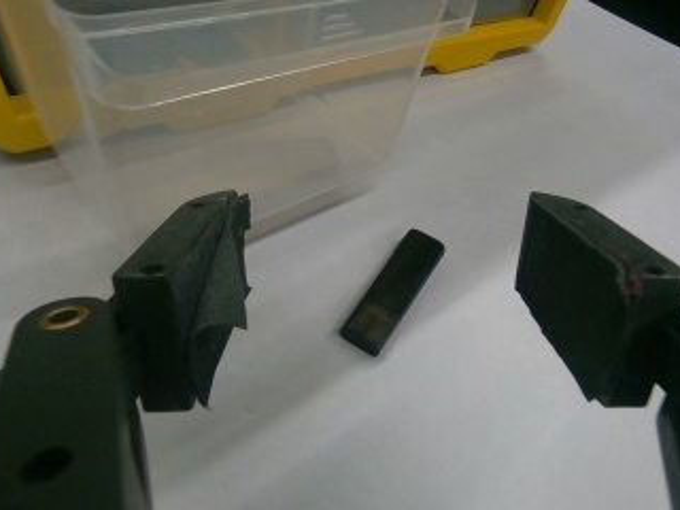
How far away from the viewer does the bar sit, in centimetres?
17.8

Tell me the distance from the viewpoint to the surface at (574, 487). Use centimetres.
14.5

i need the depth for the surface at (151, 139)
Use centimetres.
11.8

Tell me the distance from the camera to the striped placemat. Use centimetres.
no striped placemat in view

